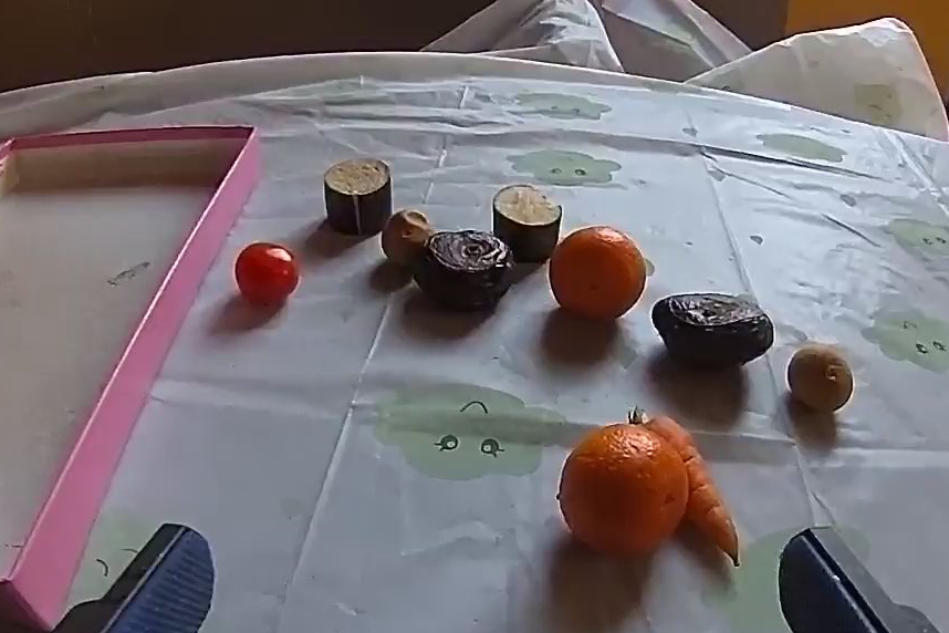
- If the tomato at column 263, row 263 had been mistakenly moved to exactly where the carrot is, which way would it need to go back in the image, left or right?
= left
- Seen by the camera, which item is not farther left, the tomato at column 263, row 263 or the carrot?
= the carrot
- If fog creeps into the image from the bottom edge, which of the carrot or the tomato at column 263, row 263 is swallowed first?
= the carrot
